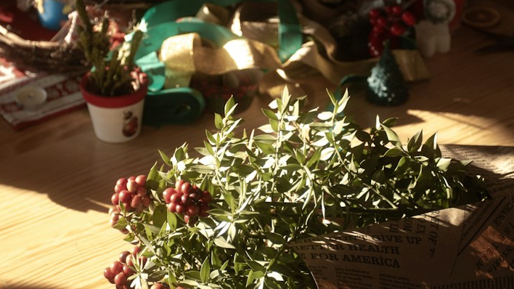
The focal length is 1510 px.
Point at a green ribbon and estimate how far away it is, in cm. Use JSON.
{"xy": [210, 31], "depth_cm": 176.2}
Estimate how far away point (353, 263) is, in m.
1.301
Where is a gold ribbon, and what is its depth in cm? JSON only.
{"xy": [266, 56], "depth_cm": 175.0}
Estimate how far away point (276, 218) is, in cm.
135.5
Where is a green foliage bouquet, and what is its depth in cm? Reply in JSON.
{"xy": [254, 240], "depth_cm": 134.1}
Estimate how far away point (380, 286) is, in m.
1.306
